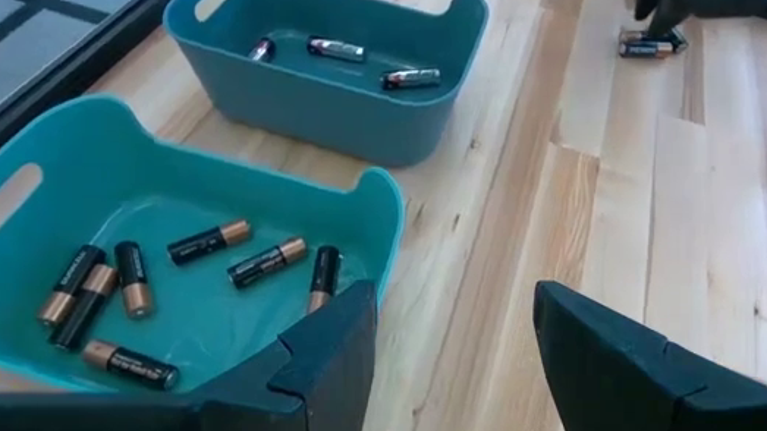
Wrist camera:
<question>left or right of the jaws: the battery at (342, 50)</question>
<answer>Left.</answer>
<question>As seen by the hand camera, should the hand move up or down to line up on the battery at (342, 50)?</question>
<answer>Up.</answer>
<question>Estimate the distance between the fingertips and the teal bin at (313, 98).</question>
<answer>9.3 inches.</answer>
